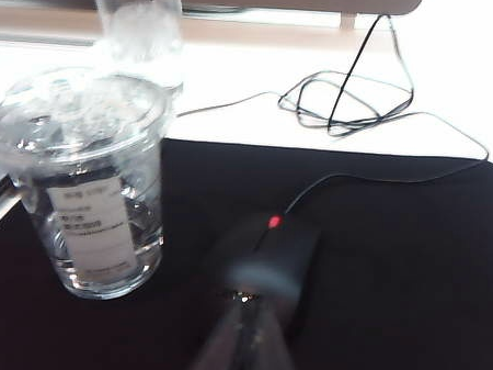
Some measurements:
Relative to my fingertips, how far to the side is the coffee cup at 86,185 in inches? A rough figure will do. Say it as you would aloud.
Four inches to the left

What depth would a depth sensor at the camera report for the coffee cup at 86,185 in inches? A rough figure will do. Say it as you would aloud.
Nine inches

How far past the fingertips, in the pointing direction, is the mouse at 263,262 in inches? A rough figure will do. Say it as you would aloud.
Five inches

